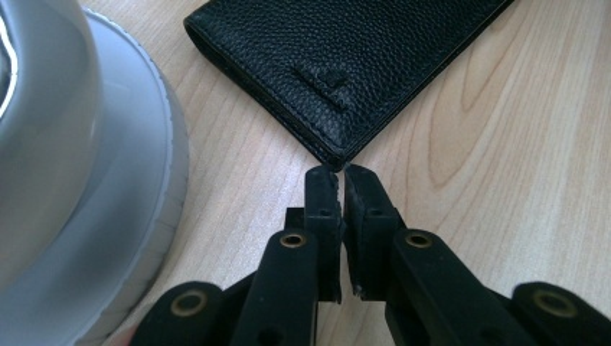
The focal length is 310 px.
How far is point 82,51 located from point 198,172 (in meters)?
0.060

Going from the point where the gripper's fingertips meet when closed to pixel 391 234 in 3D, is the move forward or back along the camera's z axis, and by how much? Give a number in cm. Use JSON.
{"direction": "back", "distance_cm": 3.8}

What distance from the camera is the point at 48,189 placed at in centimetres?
7.0

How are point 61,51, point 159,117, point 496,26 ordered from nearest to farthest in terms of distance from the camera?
point 61,51, point 159,117, point 496,26

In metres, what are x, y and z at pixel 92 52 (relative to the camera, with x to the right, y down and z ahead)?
(-0.056, -0.032, 0.082)

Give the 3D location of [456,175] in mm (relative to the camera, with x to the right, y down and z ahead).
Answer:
(61, 1, 127)

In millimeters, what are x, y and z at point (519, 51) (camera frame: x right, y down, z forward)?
(102, -58, 147)

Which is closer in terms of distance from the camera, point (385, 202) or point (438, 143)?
point (385, 202)

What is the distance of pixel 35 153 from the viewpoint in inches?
2.45

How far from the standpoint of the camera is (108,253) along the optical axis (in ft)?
0.338

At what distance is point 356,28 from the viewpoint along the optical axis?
12.9cm

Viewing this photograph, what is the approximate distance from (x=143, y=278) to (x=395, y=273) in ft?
0.283

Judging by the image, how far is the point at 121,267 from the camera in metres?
0.101

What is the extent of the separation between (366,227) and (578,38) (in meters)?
0.159

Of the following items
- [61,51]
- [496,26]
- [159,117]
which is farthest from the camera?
[496,26]

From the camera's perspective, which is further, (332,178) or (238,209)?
(238,209)

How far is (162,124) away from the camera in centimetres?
11.8

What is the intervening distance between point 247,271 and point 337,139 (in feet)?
0.192

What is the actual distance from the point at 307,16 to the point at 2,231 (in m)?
0.120

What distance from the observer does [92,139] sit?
0.267ft

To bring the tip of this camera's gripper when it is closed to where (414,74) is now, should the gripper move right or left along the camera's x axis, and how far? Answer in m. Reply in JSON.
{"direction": "right", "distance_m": 0.033}

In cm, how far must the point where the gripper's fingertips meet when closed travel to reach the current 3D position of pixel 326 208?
3.5

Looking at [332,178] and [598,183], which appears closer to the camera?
[332,178]

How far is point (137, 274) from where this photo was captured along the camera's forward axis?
0.104 m

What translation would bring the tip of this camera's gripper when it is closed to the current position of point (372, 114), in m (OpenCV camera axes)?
(0.015, -0.029, 0.003)

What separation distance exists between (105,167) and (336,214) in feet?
0.291

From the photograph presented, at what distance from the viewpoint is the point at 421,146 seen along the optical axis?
0.131m
